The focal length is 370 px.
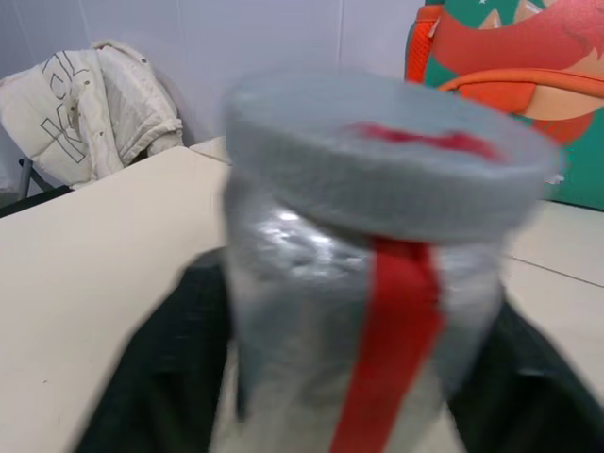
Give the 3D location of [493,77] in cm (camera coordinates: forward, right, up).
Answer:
(30.2, 15.7, 12.2)

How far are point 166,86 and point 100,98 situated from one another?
0.140 metres

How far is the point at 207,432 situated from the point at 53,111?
95.0 cm

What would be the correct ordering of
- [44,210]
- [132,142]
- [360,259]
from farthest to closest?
[132,142], [44,210], [360,259]

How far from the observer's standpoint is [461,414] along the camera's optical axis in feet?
0.219

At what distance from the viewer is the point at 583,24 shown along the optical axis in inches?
10.31

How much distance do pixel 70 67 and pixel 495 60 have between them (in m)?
0.817

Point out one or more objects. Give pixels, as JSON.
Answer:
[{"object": "grey lid", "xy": [388, 156]}, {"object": "jar", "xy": [368, 312]}]

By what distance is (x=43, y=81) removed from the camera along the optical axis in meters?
0.794

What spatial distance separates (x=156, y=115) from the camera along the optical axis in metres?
0.726

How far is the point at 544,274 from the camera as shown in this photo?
20.9 cm

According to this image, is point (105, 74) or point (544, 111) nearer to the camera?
point (544, 111)

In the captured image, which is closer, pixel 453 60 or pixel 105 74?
pixel 453 60

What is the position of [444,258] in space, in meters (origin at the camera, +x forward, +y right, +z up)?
(0.058, 0.022, -0.005)

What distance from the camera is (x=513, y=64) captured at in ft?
0.948

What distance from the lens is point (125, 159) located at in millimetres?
748

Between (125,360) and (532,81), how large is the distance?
1.069 feet

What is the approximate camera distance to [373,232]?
5.8 cm
